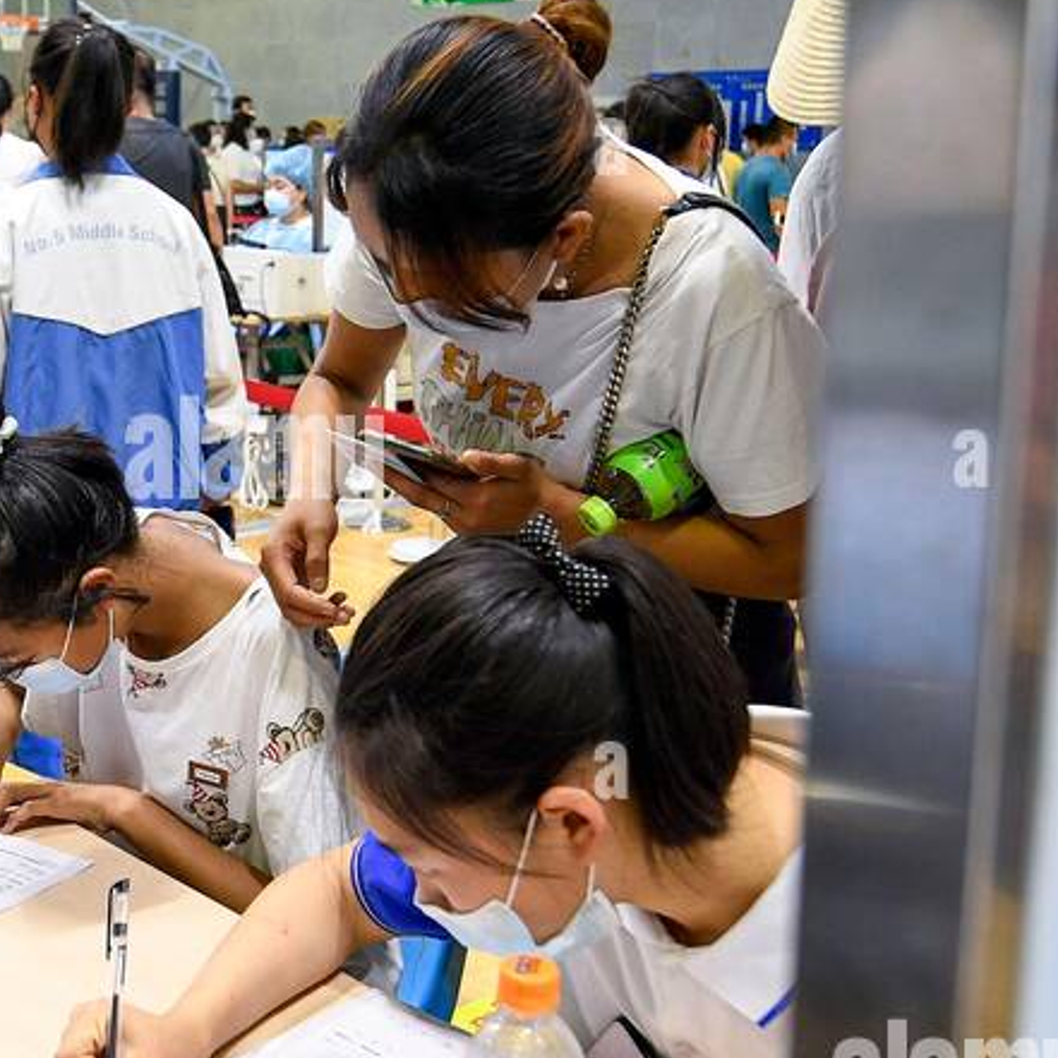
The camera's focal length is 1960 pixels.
Question: How far is the light blue face mask at pixel x=514, y=929 to the point at x=984, y=341?
a) 1146 millimetres b) 735 millimetres c) 472 millimetres d) 1785 millimetres
Answer: b)

Question: Compared with the point at x=994, y=831, is the light blue face mask at pixel x=514, y=929 farther from the camera?
a) Yes b) No
Answer: a)

Question: Depth estimate for the point at x=984, y=341, please.
a) 410 millimetres b) 109 millimetres c) 796 millimetres d) 211 millimetres
Answer: a)

Question: depth from camera for the point at x=454, y=161
a) 684 millimetres b) 1352 millimetres
Answer: b)

Question: depth of the point at x=766, y=332
a) 2920 millimetres b) 1488 millimetres
Answer: b)

Question: Straight-line distance, the point at x=766, y=332 to the point at x=994, y=831?
a) 520 millimetres b) 2385 millimetres c) 1114 millimetres
Answer: c)

